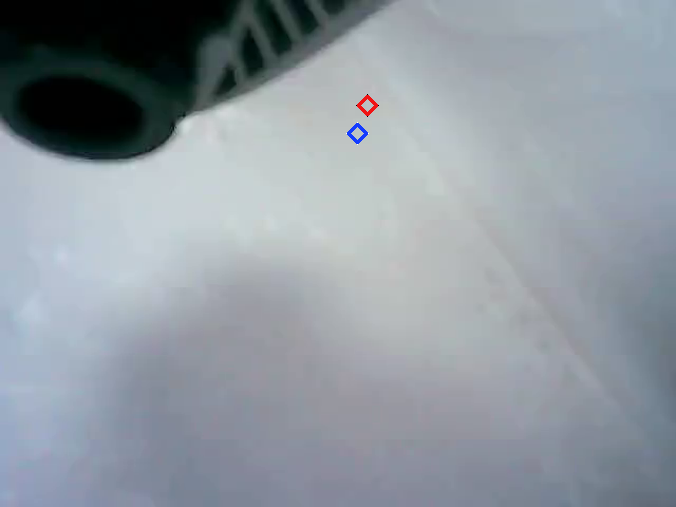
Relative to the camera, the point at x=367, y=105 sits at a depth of 138 millimeters.
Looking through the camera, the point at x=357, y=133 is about 143 millimeters away.
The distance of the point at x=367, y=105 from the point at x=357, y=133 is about 9 millimeters.
